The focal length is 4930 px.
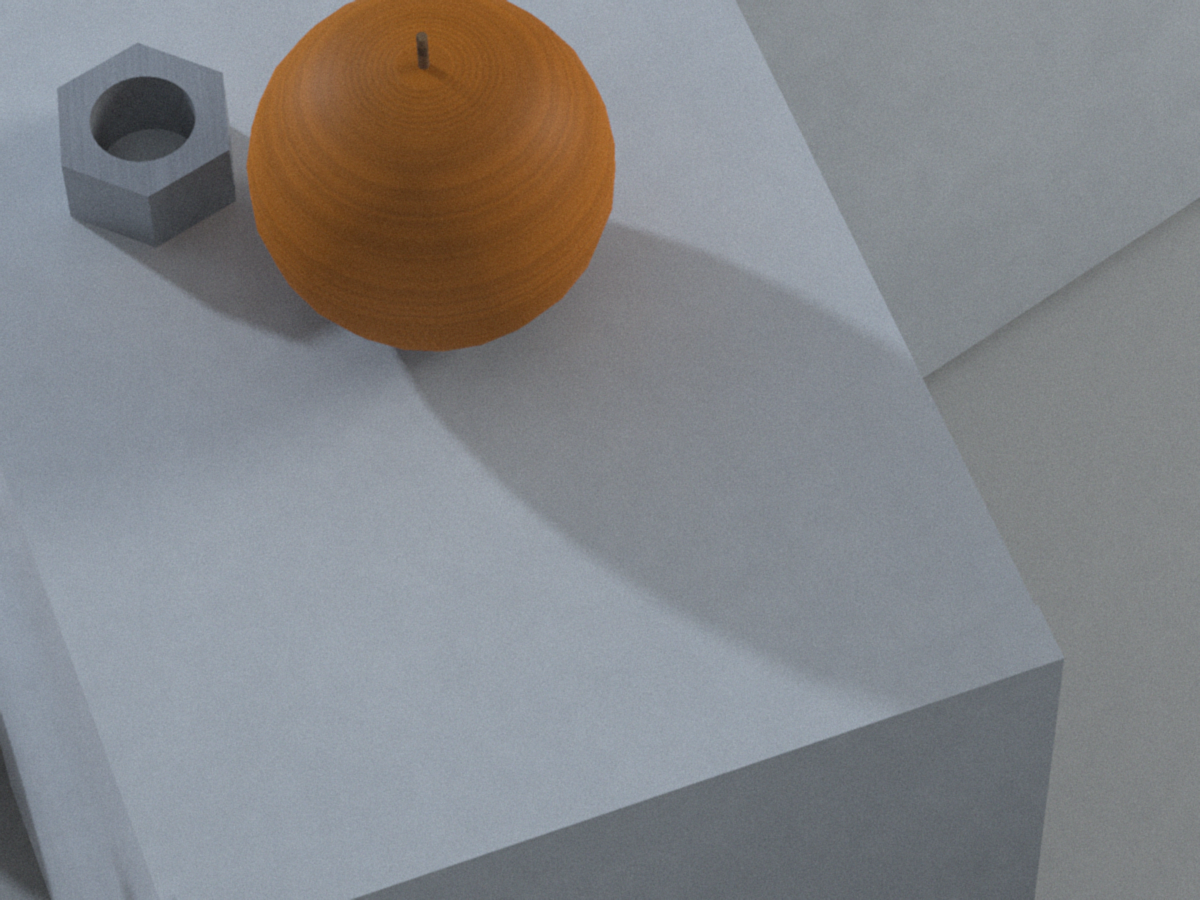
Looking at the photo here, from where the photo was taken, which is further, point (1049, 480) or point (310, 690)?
point (1049, 480)

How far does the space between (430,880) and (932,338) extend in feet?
1.93

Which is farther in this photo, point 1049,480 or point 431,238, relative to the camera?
point 1049,480

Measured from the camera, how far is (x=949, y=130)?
1.51 metres

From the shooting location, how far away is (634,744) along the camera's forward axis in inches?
41.96

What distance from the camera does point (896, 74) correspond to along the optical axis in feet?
4.81

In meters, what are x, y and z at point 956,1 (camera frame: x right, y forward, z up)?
(0.105, 1.457, 0.133)

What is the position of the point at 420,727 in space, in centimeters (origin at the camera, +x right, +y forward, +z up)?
(-3.9, 107.0, -6.0)

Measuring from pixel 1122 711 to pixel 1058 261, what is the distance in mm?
161

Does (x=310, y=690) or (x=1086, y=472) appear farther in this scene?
(x=1086, y=472)

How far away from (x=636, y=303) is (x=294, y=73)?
101mm

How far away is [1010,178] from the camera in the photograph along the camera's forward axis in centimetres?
156.1

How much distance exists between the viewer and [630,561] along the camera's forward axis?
3.581 feet

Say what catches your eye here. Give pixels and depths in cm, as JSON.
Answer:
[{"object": "nut", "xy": [134, 106], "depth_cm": 115.0}]

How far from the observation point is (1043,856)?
5.019ft

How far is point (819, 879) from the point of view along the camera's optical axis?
3.676 feet

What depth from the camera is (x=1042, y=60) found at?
151.8 cm

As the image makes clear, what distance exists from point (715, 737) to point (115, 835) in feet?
0.49
